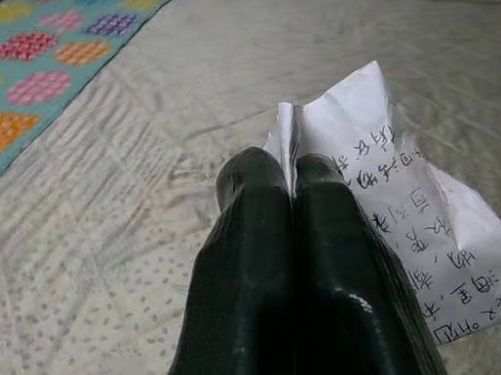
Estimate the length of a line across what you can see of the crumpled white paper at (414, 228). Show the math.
True size: about 7.1 cm
Edges: (312, 101), (490, 324)
Apparent size = sqrt((490 - 312)^2 + (324 - 101)^2) = 285 px
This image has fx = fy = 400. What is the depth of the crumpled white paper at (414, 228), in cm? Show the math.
Distance from the camera = focal length * true size / apparent size = 400 * 7.1 / 285 = 10.0 cm
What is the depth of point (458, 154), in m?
0.644
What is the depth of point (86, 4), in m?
1.137
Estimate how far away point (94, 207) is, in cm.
55.5
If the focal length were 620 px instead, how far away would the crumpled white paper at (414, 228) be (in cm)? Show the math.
Distance from the camera = focal length * true size / apparent size = 620 * 7.1 / 285 = 15.4 cm
